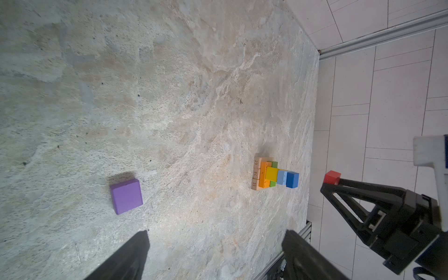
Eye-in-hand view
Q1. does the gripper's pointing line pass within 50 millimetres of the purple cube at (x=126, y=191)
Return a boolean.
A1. false

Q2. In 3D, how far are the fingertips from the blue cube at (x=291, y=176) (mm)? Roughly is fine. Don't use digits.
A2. two hundred ninety-eight millimetres

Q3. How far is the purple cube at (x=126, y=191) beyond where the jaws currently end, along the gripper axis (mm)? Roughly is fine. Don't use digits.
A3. eighty-three millimetres

